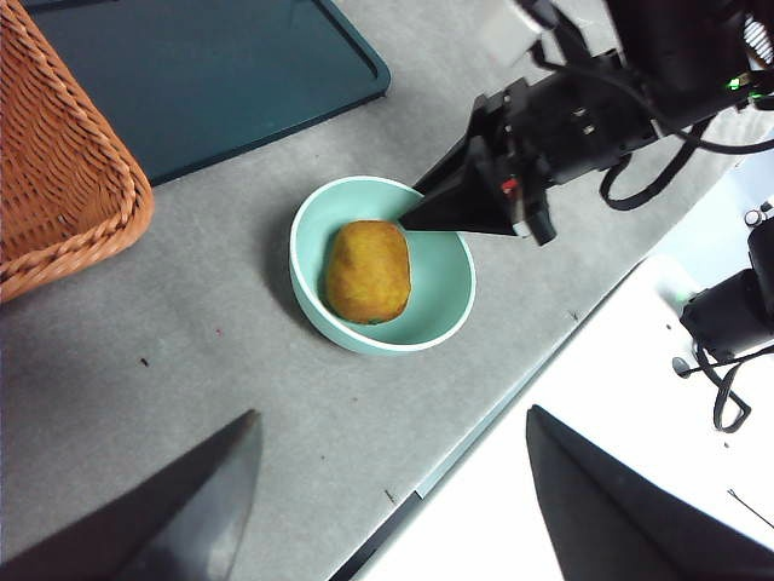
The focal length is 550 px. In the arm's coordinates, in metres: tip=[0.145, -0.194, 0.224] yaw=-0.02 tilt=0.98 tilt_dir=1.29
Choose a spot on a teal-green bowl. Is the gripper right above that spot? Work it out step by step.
Teal-green bowl: at (442, 295)
Where the gripper would land: (256, 550)
Gap right in the image: about 0.095 m
Gap up in the image: about 0.154 m
Image right, in the arm's axes = (cos(yaw), sin(yaw)) = (cos(-0.02), sin(-0.02)) = (1.000, -0.020)
Image up, in the arm's axes = (-sin(yaw), cos(yaw)) = (0.020, 1.000)
Move = gap right * image right + gap up * image up = 0.095 * (1.000, -0.020) + 0.154 * (0.020, 1.000) = (0.098, 0.152) m
Target = tip + move = (0.145, -0.194) + (0.098, 0.152) = (0.243, -0.042) m
Distance to move = sqrt(0.098^2 + 0.152^2) = 0.181 m
Lined up (within 0.02 m)? 0.181 >= 0.02, so no
